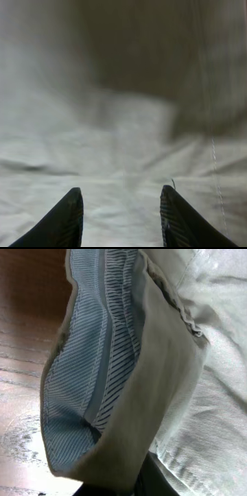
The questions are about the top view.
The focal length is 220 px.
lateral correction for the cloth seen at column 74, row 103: left by 2.3 cm
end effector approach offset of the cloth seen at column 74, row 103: 3.3 cm
